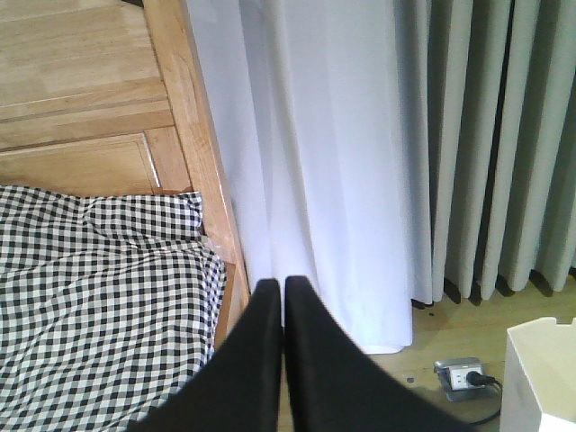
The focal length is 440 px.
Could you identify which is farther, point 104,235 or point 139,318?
point 104,235

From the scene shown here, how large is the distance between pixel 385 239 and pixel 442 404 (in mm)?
428

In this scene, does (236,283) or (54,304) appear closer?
(54,304)

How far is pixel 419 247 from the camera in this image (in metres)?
1.234

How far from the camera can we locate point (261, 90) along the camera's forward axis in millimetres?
969

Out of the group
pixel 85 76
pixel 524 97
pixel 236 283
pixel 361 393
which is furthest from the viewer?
pixel 524 97

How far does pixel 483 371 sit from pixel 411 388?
0.596ft

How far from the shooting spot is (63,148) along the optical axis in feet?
2.935

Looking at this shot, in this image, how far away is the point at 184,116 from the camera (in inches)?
33.66

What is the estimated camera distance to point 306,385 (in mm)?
72

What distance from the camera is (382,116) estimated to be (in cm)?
95.6

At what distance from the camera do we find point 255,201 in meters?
1.051

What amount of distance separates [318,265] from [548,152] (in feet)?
2.091

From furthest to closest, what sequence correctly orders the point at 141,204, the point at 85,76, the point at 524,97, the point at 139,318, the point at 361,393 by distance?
the point at 524,97 > the point at 141,204 > the point at 85,76 > the point at 139,318 > the point at 361,393

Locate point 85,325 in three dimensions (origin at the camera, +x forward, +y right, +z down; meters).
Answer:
(0.727, -0.312, 0.206)

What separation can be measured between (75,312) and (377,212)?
2.152 feet

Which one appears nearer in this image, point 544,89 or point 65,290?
point 65,290

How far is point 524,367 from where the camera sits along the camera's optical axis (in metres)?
0.629

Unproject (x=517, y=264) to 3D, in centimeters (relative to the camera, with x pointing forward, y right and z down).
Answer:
(128.9, 67.7, 19.1)

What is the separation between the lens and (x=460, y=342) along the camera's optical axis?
1.247m

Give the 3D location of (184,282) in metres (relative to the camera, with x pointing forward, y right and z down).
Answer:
(0.779, -0.163, 0.148)

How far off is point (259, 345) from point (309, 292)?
1.02 inches

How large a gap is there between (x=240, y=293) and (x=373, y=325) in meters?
0.365
